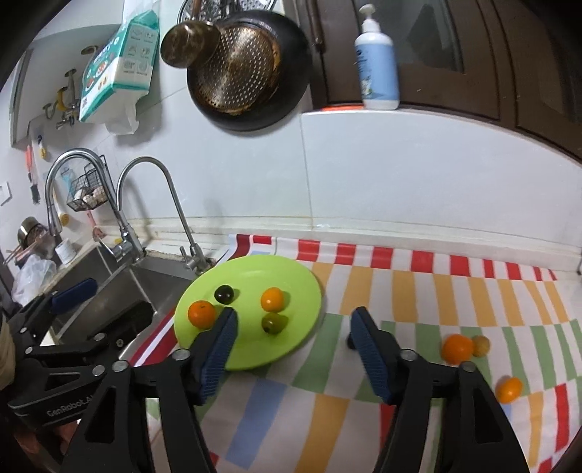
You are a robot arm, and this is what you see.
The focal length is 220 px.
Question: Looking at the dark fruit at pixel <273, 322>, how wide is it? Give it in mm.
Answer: roughly 30 mm

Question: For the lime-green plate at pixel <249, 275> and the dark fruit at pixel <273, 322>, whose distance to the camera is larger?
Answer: The lime-green plate, it's more distant.

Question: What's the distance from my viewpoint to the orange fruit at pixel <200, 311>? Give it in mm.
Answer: Its depth is about 278 mm.

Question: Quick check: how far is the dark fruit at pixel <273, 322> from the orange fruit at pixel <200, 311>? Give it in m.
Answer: I'd say 0.103 m.

